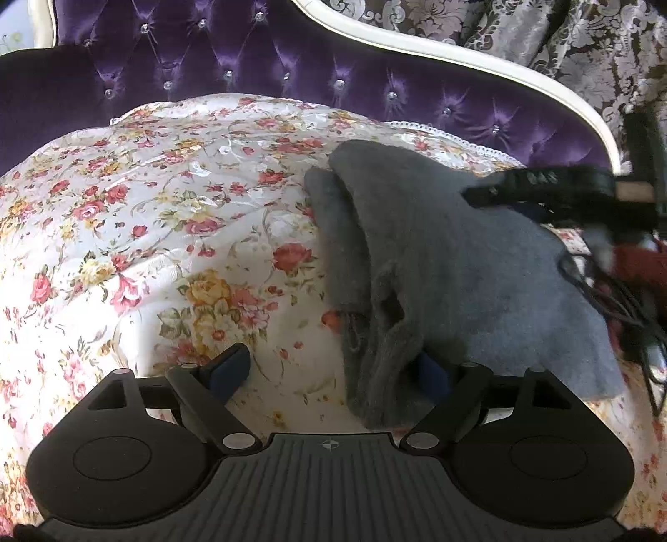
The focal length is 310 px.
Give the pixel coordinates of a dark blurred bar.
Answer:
(554,187)

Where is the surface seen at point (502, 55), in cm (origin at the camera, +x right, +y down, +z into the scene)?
(31.2, -40.2, 38.6)

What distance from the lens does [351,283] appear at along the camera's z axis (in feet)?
0.55

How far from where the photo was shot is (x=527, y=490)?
0.04 meters

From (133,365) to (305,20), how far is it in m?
0.54

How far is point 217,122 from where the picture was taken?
0.33 metres

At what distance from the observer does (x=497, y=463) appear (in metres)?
0.05

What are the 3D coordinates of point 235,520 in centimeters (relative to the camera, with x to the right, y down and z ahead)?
(-1.6, 4.0, 3.8)

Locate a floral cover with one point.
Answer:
(166, 233)

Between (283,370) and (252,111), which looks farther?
(252,111)

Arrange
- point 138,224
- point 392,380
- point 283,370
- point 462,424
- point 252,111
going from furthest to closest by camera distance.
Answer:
1. point 252,111
2. point 138,224
3. point 283,370
4. point 392,380
5. point 462,424

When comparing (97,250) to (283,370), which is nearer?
(283,370)

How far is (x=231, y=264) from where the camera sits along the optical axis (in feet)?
0.57

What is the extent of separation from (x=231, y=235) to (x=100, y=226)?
10.3 centimetres

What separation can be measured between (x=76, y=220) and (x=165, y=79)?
1.200 feet

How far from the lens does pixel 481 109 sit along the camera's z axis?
425 millimetres

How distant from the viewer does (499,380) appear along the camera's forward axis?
8.3 cm

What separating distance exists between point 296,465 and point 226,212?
185 millimetres

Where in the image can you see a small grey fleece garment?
[438, 259]

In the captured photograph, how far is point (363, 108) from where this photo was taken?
1.519 ft
